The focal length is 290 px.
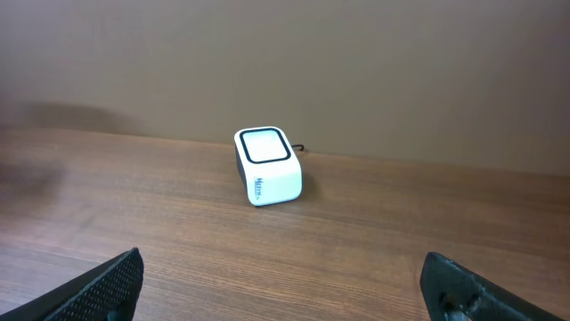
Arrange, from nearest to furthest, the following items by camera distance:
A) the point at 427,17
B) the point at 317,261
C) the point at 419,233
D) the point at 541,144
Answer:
the point at 317,261, the point at 419,233, the point at 427,17, the point at 541,144

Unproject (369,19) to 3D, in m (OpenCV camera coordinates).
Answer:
(0.153, -0.247, 0.504)

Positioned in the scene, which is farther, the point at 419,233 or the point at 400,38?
the point at 400,38

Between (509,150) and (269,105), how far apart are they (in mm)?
477

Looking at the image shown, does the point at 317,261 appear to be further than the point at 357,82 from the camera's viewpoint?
No

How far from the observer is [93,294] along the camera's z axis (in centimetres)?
7.1

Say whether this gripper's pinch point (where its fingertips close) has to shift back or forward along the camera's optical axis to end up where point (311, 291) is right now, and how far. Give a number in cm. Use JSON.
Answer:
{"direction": "forward", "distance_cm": 21.4}

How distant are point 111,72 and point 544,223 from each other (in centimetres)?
86.9

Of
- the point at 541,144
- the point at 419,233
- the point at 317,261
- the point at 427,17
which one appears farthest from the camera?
the point at 541,144

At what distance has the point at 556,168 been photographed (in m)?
0.541

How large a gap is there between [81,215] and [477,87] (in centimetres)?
68.7

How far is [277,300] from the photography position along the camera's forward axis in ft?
0.980

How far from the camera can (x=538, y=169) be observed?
1.804 ft

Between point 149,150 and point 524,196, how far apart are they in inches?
28.65

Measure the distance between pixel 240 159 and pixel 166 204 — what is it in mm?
135

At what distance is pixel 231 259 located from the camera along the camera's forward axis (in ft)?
1.146

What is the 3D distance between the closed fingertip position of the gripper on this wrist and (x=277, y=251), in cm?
27.9

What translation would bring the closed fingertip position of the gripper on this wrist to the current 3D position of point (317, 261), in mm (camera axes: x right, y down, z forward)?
(43, 87, 253)

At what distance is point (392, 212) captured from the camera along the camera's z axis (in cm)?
43.7

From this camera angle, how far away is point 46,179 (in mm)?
521

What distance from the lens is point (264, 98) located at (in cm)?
61.1

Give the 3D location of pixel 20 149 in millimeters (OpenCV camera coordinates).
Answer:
(-591, -24, 644)

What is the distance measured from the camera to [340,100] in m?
0.577

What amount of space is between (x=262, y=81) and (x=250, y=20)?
117 millimetres

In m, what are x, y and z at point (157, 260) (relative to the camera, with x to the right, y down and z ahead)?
(-0.150, 0.121, 0.345)

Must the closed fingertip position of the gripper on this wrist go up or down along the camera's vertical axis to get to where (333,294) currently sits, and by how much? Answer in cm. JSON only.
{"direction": "down", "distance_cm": 10.8}
